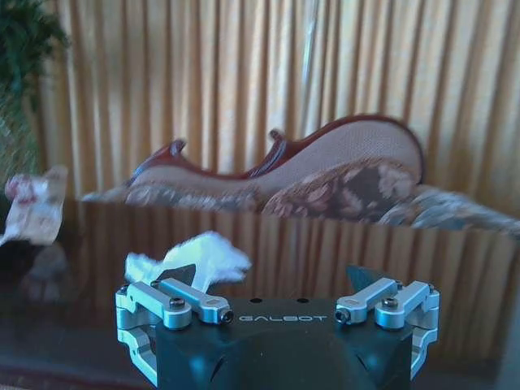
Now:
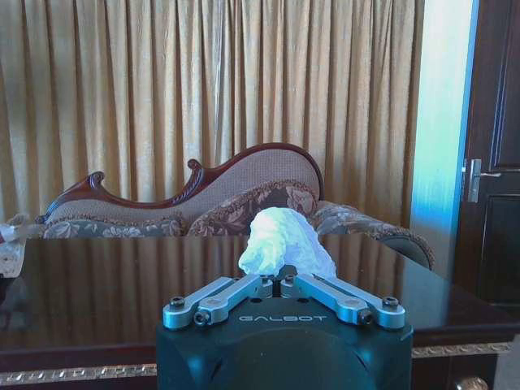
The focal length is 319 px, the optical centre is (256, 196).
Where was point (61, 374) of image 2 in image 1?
out of view
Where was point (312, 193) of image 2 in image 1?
[411, 175]
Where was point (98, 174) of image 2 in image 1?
[180, 141]
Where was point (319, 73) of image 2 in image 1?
[433, 31]
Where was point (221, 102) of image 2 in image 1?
[311, 68]
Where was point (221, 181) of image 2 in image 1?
[304, 155]
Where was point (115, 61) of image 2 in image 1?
[204, 25]
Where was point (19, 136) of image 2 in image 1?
[115, 104]
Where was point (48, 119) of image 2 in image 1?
[140, 86]
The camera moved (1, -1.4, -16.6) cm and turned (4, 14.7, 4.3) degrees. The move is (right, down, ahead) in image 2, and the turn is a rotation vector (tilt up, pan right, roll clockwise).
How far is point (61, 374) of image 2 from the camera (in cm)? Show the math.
Match in image 1: out of view, so can't triangulate
Depth by eye ≈ 34.8 cm
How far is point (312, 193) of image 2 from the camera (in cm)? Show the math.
Match in image 1: (411, 175)
Lens distortion: small
With the camera's turn undone = (411, 175) rotated by (-4, -14.7, -4.3) degrees = (318, 191)
Shift in x = 318 - 312 = 6 px, too small to triangulate
Depth by eye ≈ 178.9 cm
